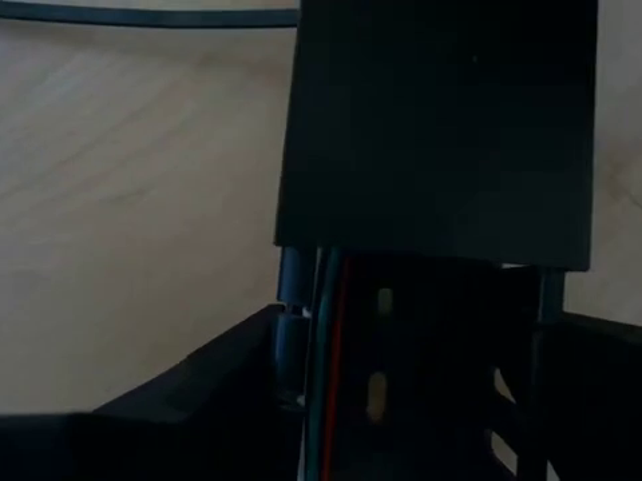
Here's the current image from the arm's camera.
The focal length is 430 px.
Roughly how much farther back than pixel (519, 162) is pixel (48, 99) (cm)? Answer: 5.2
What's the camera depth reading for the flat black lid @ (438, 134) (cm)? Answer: 7.2
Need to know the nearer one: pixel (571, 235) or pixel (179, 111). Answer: pixel (571, 235)
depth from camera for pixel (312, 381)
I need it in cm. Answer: 7.8
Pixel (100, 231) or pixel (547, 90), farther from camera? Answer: pixel (100, 231)
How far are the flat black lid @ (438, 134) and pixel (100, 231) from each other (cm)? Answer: 9.3
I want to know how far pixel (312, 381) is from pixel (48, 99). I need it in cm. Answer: 10.6
